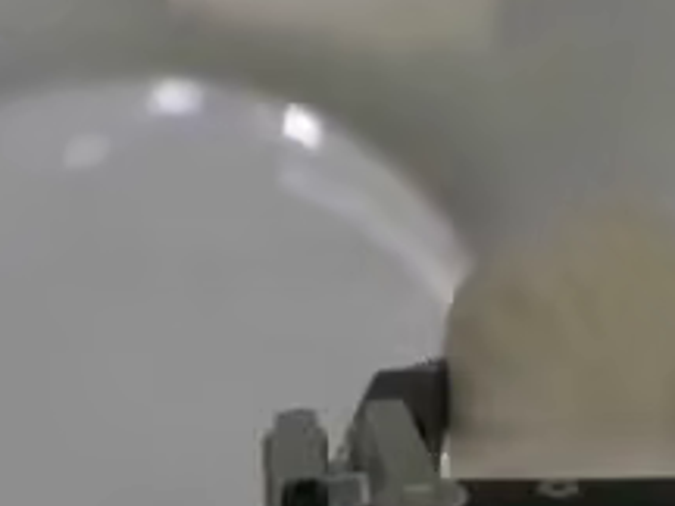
Depth reading at the point at (120, 110) in centimeters?

43.2cm.

Please estimate how far the point at (264, 398) lies from the point at (10, 123). Measure in centimeters.

Roughly 15.1cm in a straight line.

What's the depth to the point at (10, 123) in centimeters?

42.3cm or so.

Please tell me the depth of the point at (339, 335) as seen from the camera. Measure in centimeters.

Close to 46.6cm.

So how far away from us is the point at (389, 317) in this picture in centimeters?

About 46.6cm.

What's the distance to the point at (135, 48) from the camera position in centimeters?

Around 45.2cm.

